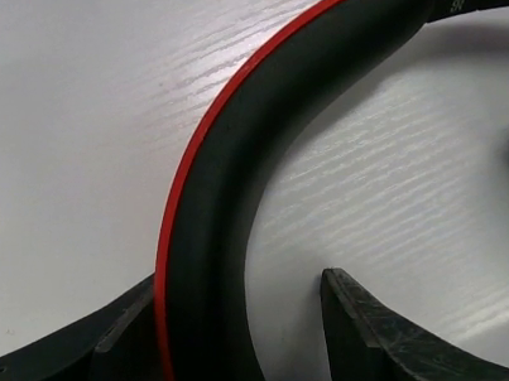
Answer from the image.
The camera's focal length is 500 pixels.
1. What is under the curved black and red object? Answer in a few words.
A white wood-grain surface
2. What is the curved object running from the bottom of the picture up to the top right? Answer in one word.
Headband
3. Hey, is the headband at (239, 292) within 0.03 meters of your fingertips right now?
Yep
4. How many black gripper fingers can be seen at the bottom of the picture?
There are two gripper fingers.
